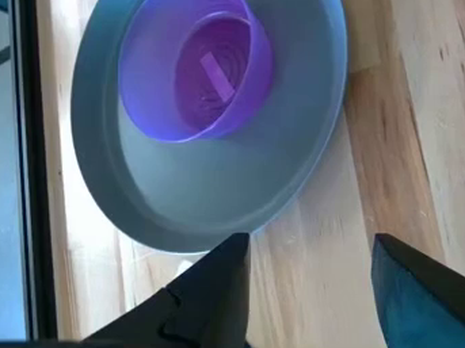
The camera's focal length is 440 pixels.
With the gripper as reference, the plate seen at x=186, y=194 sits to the left.
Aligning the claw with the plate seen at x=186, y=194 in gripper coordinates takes 85 mm to the left and 76 mm down.
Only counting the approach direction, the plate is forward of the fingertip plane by 230 mm.
